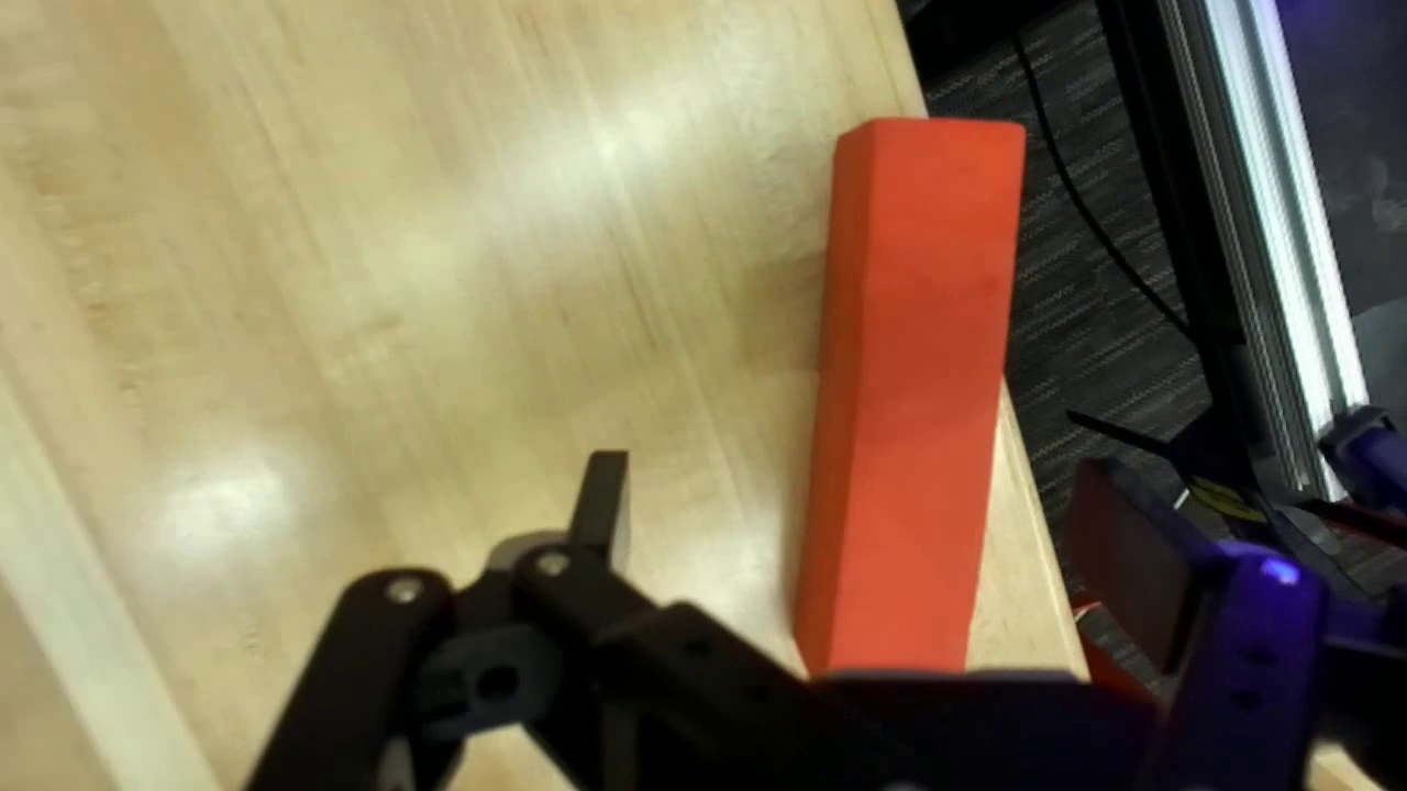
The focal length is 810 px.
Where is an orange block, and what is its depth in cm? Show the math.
Pixel: (926, 190)
Opposite edges: (820, 390), (997, 405)
Apparent size = √((997 − 820)² + (405 − 390)²) = 178 px
Real size ≈ 4.7 cm
Depth = focal length × real size / apparent size = 810 × 4.7 / 178 = 21.4 cm
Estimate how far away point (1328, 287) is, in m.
0.317
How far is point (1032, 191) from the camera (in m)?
1.218
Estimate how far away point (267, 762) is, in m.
0.079
